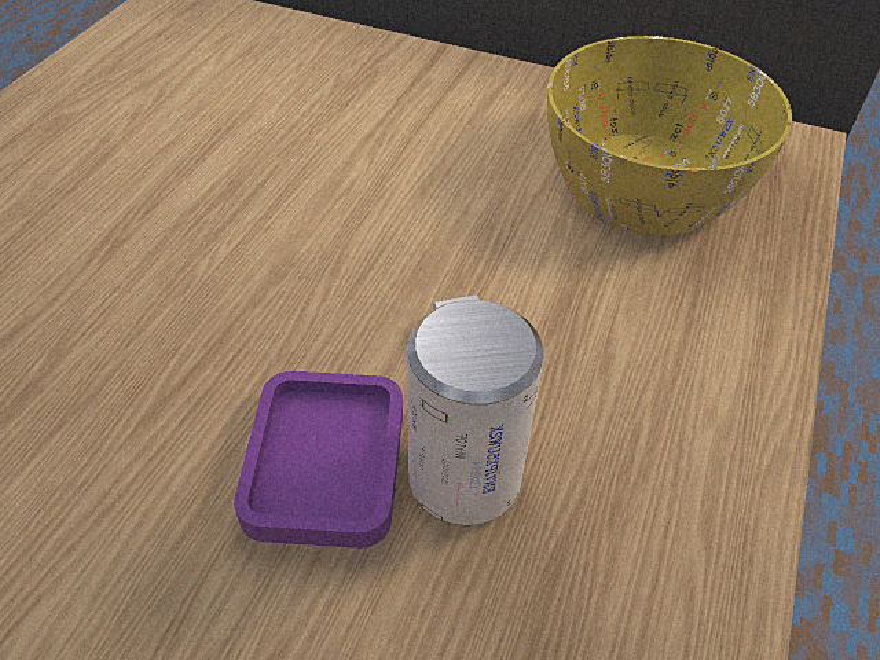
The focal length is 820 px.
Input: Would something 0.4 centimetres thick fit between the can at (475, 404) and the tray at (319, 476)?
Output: yes
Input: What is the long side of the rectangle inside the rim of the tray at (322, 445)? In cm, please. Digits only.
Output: 9.3
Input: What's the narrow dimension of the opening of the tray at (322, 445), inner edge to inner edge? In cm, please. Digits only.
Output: 7.2
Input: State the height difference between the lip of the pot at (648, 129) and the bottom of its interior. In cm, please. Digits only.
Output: 7.8
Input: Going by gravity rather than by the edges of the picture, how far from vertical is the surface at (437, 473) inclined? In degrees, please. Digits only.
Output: 0
